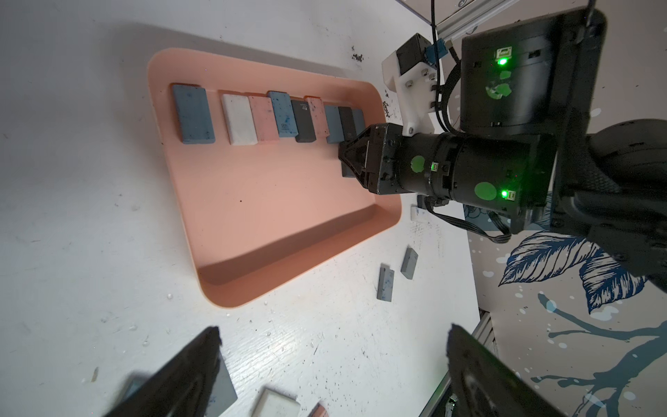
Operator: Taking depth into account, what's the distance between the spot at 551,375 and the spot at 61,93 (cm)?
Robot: 95.1 cm
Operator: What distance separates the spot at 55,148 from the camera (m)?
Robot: 0.154 m
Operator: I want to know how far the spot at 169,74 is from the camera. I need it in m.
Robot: 0.182 m
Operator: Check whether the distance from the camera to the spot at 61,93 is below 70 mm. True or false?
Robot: false
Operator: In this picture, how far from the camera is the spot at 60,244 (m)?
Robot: 0.151 m
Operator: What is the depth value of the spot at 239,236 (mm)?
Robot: 225 mm
